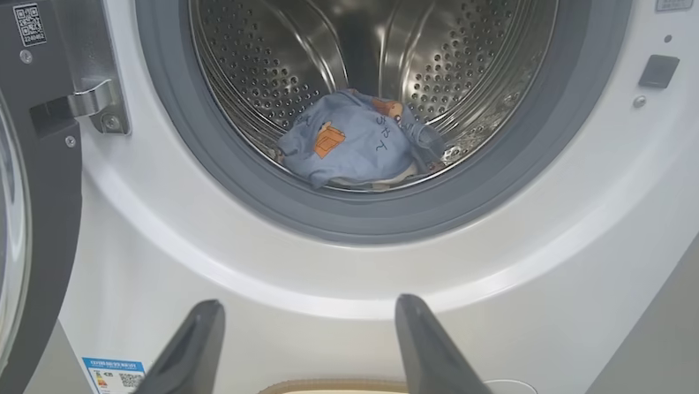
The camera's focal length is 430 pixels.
What distance separates pixel (308, 162) from pixel (692, 156)?
1) 22 centimetres
2) 16 centimetres
3) 43 centimetres
4) 31 centimetres
4)
Would you say pixel (698, 370) is behind pixel (308, 162), depth-wise, from the camera's view?
1) Yes
2) No
1)
How far away does pixel (563, 292) sit from the point where this was shot?
1) 40 centimetres
2) 22 centimetres
1)
What distance is pixel (128, 278) from the camera at?
1) 36 centimetres
2) 78 centimetres
3) 17 centimetres
1)
Let me know the depth of pixel (692, 156).
1) 17 centimetres
2) 33 centimetres
2)
So is pixel (538, 268) further from the camera than 63 centimetres, would you say?
1) No
2) Yes
1)
How far does pixel (617, 33) lie from the point of view of this shot?
1) 8 centimetres
2) 58 centimetres
3) 30 centimetres
4) 15 centimetres
3)
